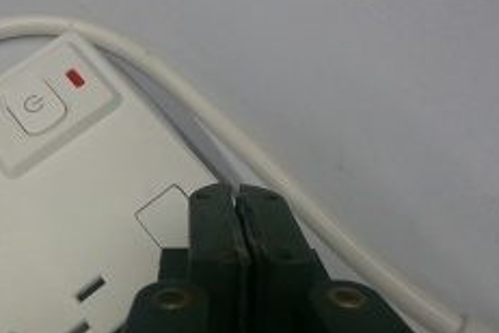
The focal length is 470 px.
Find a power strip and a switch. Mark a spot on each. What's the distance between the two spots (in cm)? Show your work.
Power strip: at (9, 217), depth ≈ 12.0 cm
Switch: at (35, 104), depth ≈ 12.8 cm
Offset across the image ≈ 3.1 cm
Depth offset = 12.8 − 12.0 = 0.8 cm
Distance = √(offset across the image² + depth offset²) = √(3.1² + 0.8²) = 3.2 cm
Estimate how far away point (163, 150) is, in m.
0.124
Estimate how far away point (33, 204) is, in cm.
12.0
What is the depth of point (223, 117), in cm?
14.1
